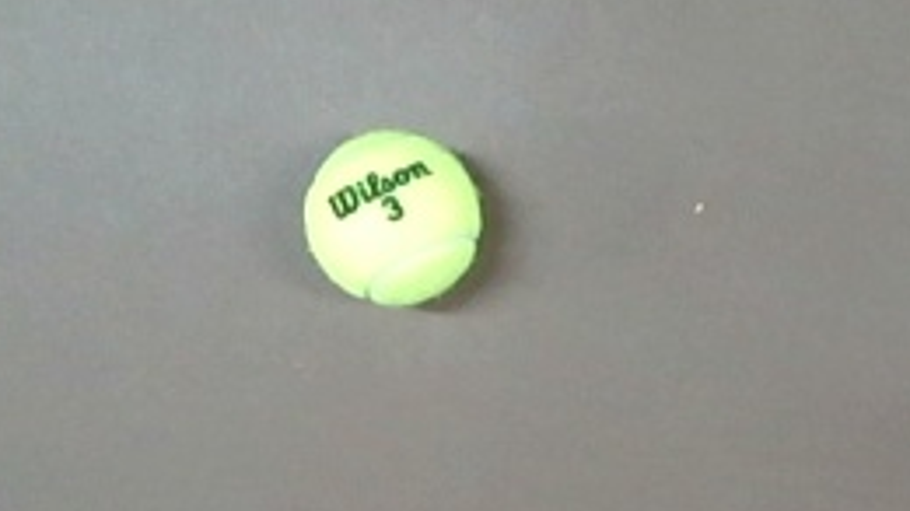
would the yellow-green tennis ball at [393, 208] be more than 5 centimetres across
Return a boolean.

true

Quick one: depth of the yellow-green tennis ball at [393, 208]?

about 51.4 centimetres

